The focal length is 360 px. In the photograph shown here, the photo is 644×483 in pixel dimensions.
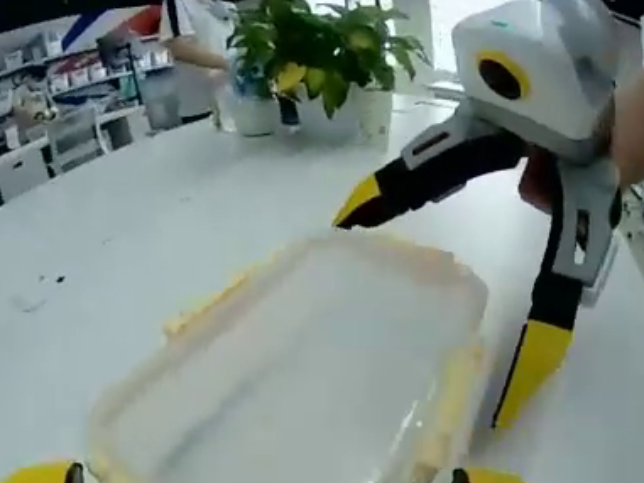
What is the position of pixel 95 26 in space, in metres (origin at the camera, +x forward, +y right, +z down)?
(3.691, -2.988, -3.298)

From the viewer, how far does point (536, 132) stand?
0.148 m

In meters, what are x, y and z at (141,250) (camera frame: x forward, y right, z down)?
(0.352, -0.193, 0.005)

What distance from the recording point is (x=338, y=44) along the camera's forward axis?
58.9 cm

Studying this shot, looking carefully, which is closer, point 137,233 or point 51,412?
point 51,412

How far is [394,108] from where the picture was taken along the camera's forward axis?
1.225 m

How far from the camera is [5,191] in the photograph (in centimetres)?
208.2

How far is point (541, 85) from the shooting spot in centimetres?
12.2

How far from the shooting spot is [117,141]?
283.8cm

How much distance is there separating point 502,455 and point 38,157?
341.8cm

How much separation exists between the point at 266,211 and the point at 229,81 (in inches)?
20.94

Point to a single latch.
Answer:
[455,411]

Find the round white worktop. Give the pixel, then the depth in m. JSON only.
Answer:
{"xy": [75, 276], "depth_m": 0.312}

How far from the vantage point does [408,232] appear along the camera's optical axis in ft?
1.218

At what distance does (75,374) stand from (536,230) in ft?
1.629

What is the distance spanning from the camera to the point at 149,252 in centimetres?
34.6

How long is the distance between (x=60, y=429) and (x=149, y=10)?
528.0cm

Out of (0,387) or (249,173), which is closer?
(0,387)

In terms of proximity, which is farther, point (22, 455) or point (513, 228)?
point (513, 228)
